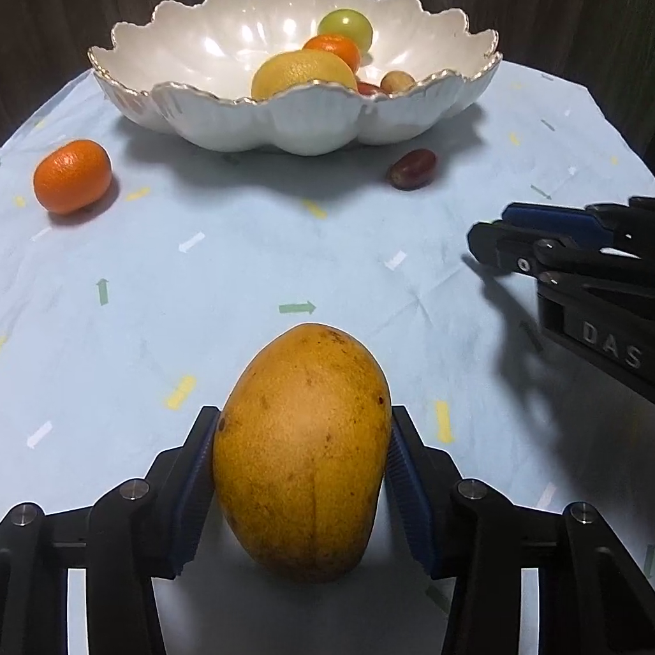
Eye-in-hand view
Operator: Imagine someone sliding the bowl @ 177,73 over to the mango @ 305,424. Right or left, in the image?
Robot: Right.
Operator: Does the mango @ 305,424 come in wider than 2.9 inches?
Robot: No.
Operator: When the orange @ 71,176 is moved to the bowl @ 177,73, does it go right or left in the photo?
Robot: Right.
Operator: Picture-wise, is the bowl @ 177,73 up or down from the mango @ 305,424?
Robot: Up.
